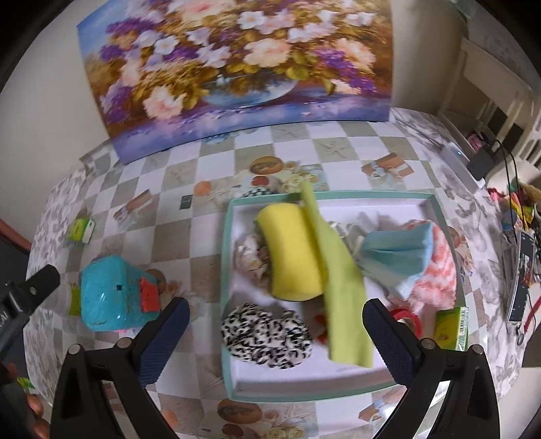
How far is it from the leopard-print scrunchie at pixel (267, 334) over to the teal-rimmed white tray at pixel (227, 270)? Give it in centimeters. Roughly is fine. Around 9 centimeters.
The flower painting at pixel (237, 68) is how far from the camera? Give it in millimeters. It's 255 millimeters away.
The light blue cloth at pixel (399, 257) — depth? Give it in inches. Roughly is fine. The light blue cloth at pixel (399, 257) sits about 7 inches away.
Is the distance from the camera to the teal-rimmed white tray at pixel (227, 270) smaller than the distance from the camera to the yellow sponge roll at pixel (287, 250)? nope
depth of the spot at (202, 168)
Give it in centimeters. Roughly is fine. Somewhere near 32 centimeters.
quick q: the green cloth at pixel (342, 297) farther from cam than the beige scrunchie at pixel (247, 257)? nope
